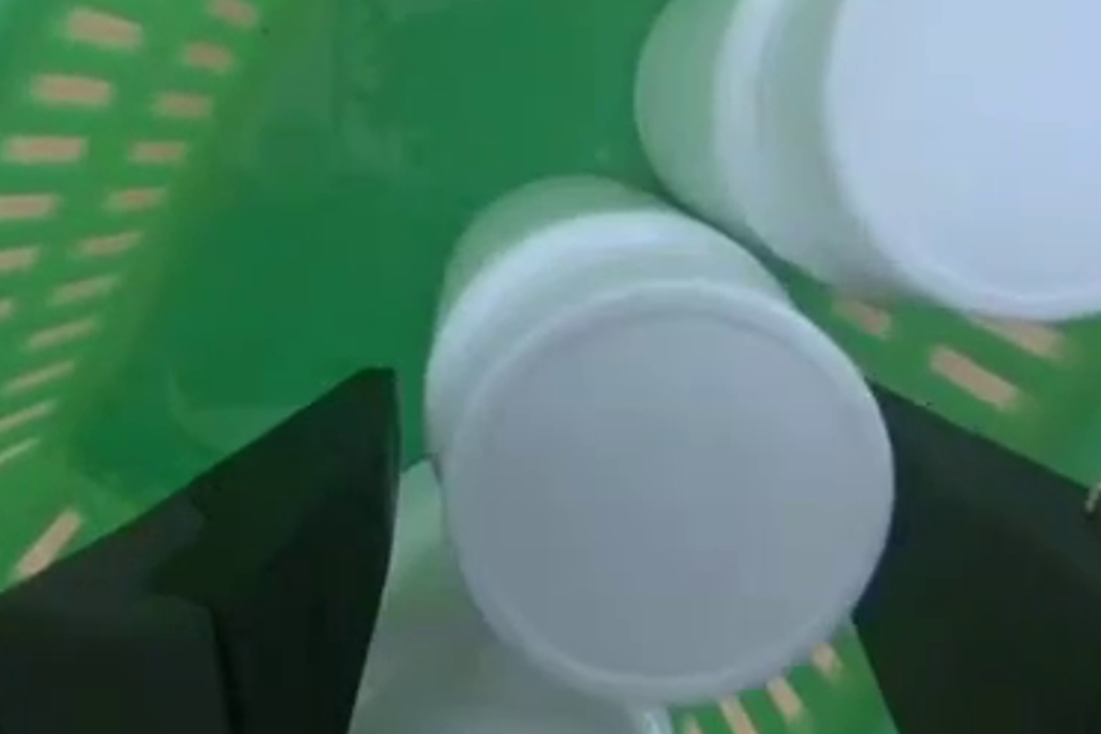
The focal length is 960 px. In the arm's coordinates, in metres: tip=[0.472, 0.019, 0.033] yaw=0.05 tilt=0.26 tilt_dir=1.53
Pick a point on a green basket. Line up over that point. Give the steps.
Green basket: at (146, 128)
Going straight down, the gripper lands at: (591, 436)
Offset right in the picture ≈ -0.057 m
Offset up in the picture ≈ 0.036 m
Picture right, in the arm's axes = (cos(yaw), sin(yaw)) = (cos(0.05), sin(0.05)) = (0.999, 0.050)
Picture up, in the arm's axes = (-sin(yaw), cos(yaw)) = (-0.050, 0.999)
Move = offset right × picture right + offset up × picture up = -0.057 × (0.999, 0.050) + 0.036 × (-0.050, 0.999) = (-0.059, 0.033) m
Target = tip + move = (0.472, 0.019) + (-0.059, 0.033) = (0.413, 0.052) m
Distance to move = √((-0.059)² + 0.033²) = 0.068 m
Lined up to begin with (within 0.02 m)? 0.068 ≥ 0.02, so no
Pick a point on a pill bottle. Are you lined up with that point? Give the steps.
Pill bottle: at (664, 439)
Going straight down, the gripper lands at: (591, 436)
Offset right in the picture ≈ 0.001 m
Offset up in the picture ≈ 0.009 m
Picture right, in the arm's axes = (cos(yaw), sin(yaw)) = (cos(0.05), sin(0.05)) = (0.999, 0.050)
Picture up, in the arm's axes = (-sin(yaw), cos(yaw)) = (-0.050, 0.999)
Move = offset right × picture right + offset up × picture up = 0.001 × (0.999, 0.050) + 0.009 × (-0.050, 0.999) = (0.001, 0.009) m
Target = tip + move = (0.472, 0.019) + (0.001, 0.009) = (0.473, 0.028) m
Distance to move = √(0.001² + 0.009²) = 0.009 m
Lined up (within 0.02 m)? 0.009 < 0.02, so yes
